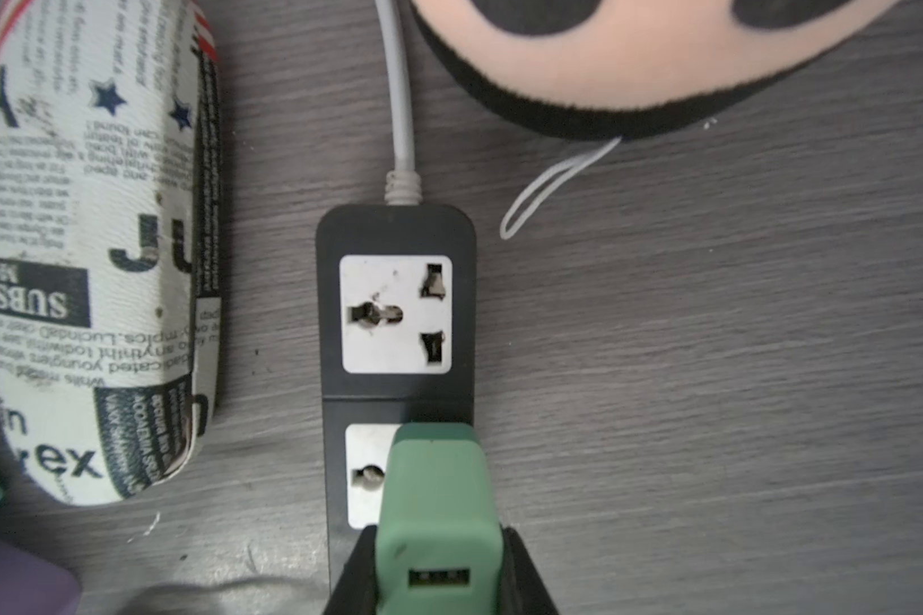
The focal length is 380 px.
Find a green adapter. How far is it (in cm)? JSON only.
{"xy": [439, 530], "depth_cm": 7.1}
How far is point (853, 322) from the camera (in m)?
0.14
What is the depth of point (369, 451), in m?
0.12
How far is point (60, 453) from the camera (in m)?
0.12
